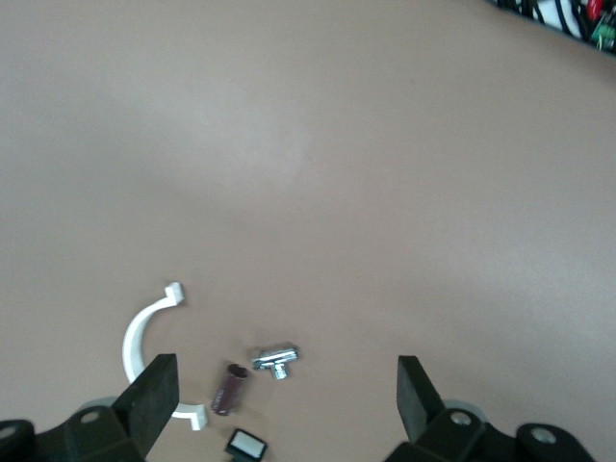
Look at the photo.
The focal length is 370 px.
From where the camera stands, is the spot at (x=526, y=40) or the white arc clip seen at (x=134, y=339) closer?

The spot at (x=526, y=40) is the nearer one.

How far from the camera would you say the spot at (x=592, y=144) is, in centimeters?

Looks like 43.0 centimeters.

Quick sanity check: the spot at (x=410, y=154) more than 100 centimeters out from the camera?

no

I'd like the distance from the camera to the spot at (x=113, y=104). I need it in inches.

The depth is 20.1 inches.

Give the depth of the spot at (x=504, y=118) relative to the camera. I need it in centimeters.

Somewhere near 44.2 centimeters.

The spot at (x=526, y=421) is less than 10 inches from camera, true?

no

